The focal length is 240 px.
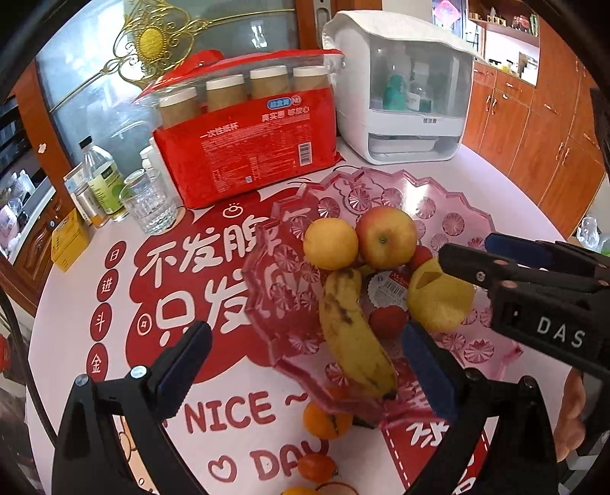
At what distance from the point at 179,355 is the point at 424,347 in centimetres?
10.1

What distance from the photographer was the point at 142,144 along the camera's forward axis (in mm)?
380

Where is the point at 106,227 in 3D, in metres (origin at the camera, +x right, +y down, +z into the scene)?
(-0.437, -0.068, 0.381)

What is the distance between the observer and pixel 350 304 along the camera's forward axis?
0.18m

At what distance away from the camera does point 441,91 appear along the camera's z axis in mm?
294

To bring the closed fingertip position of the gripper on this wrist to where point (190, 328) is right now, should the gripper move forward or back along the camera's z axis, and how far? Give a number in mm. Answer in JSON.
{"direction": "back", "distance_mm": 33}

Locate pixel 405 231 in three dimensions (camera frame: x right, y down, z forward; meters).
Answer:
(0.099, -0.026, 0.212)

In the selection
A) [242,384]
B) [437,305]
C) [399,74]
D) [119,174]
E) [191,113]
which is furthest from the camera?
[119,174]

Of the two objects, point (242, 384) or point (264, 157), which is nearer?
point (242, 384)

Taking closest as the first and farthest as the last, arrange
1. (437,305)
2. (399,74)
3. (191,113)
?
(437,305) < (191,113) < (399,74)

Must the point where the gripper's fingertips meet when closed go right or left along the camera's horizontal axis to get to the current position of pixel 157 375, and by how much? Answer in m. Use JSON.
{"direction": "left", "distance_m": 0.052}

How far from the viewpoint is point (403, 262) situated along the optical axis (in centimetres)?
22.2

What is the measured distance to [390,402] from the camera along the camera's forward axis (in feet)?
0.40

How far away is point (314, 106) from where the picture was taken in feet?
0.99

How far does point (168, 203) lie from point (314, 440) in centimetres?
39.4

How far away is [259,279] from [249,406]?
0.12 meters

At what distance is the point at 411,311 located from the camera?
0.639ft

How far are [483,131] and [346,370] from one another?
212.4 cm

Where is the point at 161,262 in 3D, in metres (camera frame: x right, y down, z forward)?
(-0.208, 0.007, 0.298)

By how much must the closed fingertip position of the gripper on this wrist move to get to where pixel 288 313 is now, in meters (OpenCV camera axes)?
(-0.012, 0.011, 0.059)

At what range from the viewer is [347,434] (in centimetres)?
15.9

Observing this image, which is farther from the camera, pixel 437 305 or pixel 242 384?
pixel 242 384

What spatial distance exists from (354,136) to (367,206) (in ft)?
0.62

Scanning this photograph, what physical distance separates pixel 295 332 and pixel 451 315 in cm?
13.2

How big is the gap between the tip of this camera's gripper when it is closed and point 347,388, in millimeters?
58

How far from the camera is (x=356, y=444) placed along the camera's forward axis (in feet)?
0.50

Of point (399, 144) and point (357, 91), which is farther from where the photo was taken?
point (399, 144)
